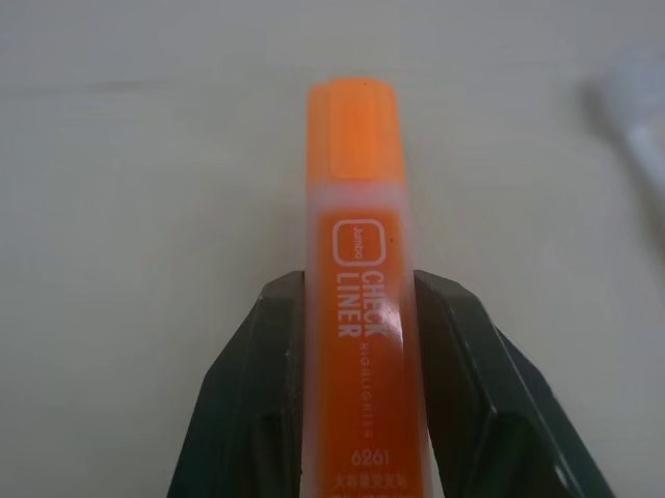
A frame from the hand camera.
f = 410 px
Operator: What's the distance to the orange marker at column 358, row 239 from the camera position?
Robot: Estimated at 0.087 m.
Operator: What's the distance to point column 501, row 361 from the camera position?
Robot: Estimated at 0.062 m.
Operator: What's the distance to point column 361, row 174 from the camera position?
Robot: Estimated at 0.094 m.
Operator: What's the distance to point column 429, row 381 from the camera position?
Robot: Estimated at 0.076 m.
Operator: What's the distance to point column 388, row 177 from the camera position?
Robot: Estimated at 0.095 m.
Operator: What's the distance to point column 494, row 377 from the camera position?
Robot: Estimated at 0.060 m.
